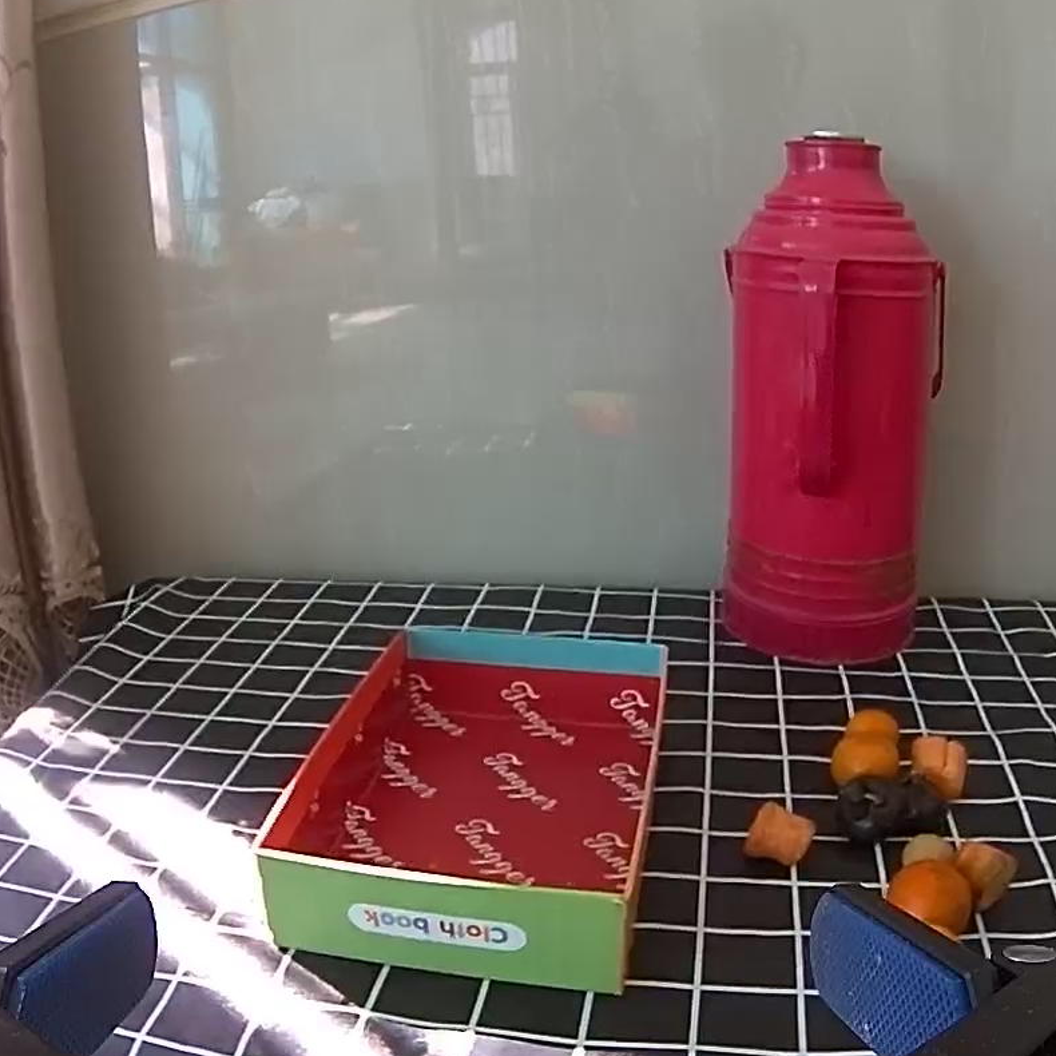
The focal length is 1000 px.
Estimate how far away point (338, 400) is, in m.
0.823
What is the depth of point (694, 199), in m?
0.700
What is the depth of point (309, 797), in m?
0.488
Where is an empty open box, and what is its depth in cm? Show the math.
Location: (501, 798)
Opposite edges: (294, 775), (646, 822)
Apparent size = sqrt((646 - 294)^2 + (822 - 775)^2) = 355 px
True size: about 18.8 cm
Depth = focal length * true size / apparent size = 1000 * 18.8 / 355 = 53.0 cm
